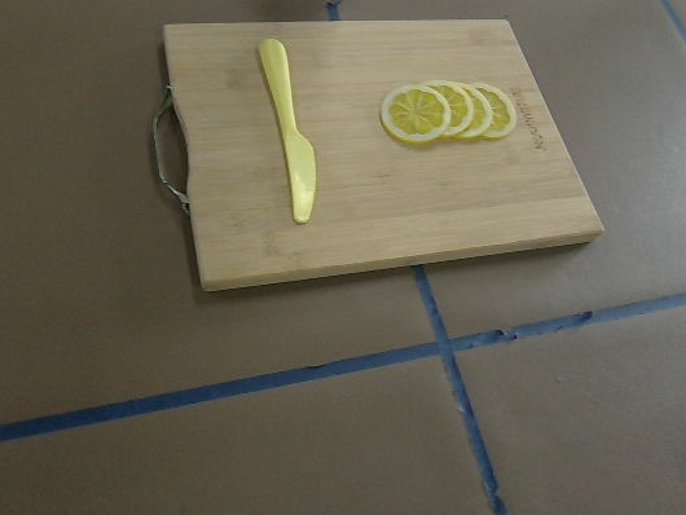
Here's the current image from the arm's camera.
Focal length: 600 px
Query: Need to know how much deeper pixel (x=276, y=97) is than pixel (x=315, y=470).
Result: 3.8 inches
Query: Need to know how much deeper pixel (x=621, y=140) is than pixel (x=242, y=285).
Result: 5.9 inches
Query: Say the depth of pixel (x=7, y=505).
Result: 13.8 inches
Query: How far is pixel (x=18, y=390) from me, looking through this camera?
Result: 14.8 inches
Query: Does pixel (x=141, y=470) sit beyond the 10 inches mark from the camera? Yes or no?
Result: yes
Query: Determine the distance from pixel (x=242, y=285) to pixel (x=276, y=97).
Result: 6.5 inches
